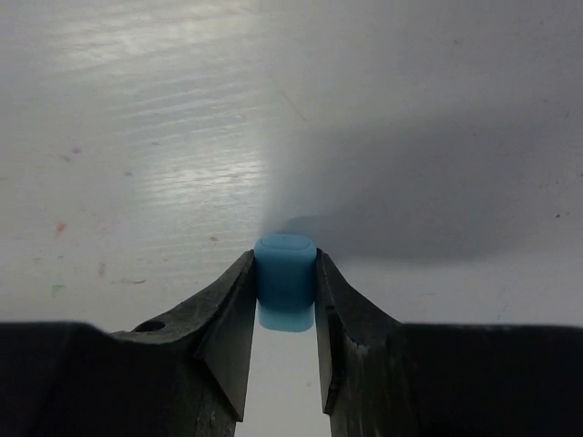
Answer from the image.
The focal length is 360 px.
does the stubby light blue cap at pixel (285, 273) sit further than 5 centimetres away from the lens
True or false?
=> true
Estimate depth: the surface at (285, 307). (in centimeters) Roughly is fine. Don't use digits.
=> fourteen centimetres
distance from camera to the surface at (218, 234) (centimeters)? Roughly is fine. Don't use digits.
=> sixteen centimetres
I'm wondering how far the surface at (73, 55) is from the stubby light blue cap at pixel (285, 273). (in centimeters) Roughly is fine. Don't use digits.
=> eleven centimetres
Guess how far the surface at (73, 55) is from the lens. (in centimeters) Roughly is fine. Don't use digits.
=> thirteen centimetres
